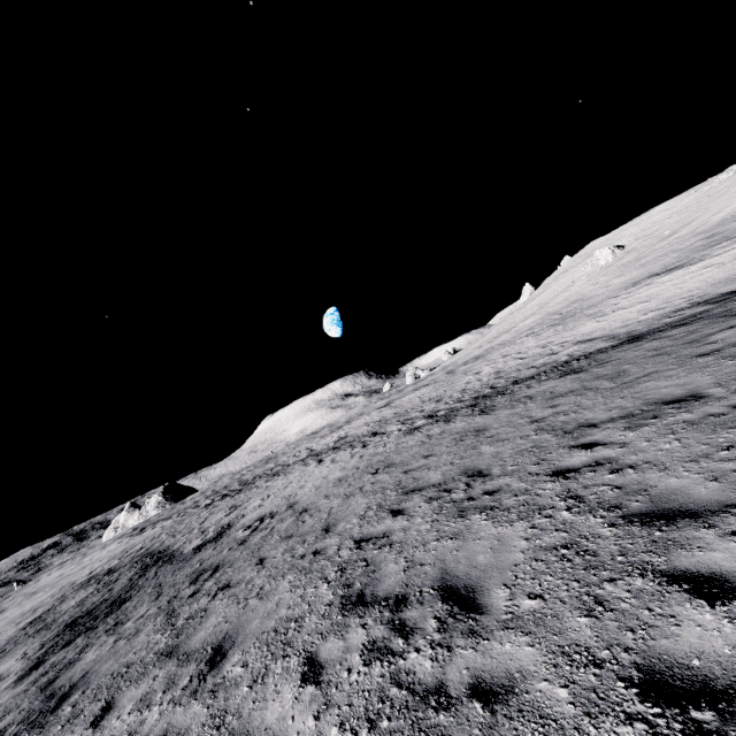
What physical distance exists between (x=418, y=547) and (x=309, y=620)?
1.98m

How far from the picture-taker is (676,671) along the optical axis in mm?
2541

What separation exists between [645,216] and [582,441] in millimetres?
66440

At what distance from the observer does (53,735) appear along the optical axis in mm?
5816

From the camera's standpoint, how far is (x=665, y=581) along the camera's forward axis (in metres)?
3.28

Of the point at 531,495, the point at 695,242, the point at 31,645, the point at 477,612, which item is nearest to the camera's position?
the point at 477,612

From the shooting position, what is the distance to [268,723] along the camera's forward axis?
3.87 meters

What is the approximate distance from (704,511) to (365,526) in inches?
244

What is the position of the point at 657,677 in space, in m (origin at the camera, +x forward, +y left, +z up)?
(2.56, -2.01, -2.15)

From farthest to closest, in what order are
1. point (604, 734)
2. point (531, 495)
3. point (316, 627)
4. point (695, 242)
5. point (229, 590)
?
1. point (695, 242)
2. point (229, 590)
3. point (531, 495)
4. point (316, 627)
5. point (604, 734)

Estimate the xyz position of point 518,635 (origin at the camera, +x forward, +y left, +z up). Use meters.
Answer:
(3.46, -1.41, -2.52)

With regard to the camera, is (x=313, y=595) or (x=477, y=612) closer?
(x=477, y=612)

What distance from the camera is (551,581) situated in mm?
3941

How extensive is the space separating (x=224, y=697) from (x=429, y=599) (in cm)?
288

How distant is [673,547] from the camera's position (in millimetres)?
3600

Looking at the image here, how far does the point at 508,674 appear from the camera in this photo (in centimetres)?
312

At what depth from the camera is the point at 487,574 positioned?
180 inches

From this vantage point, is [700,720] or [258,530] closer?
[700,720]

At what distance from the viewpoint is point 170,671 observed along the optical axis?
6.05 meters

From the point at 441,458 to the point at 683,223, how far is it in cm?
4800

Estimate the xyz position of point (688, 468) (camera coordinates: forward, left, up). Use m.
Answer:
(4.74, -4.12, -1.30)

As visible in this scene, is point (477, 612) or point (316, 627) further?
point (316, 627)

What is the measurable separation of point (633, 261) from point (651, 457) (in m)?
45.8
